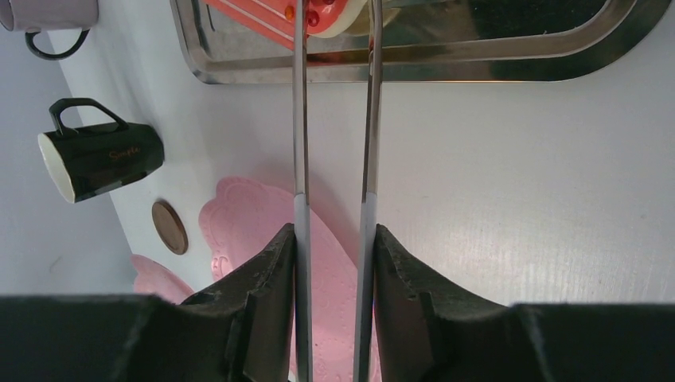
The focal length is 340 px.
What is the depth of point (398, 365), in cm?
8.7
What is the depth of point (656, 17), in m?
0.129
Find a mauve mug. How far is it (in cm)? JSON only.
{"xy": [31, 19], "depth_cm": 38.2}
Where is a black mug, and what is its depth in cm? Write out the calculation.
Location: (99, 157)
Edges: (82, 98), (116, 188)
Apparent span = sqrt((116 - 82)**2 + (188 - 98)**2) = 96 px
Physical span ~ 10.7 cm
Distance from the camera = focal length * physical span / apparent span = 340 * 10.7 / 96 = 37.9 cm
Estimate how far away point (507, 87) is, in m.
0.176
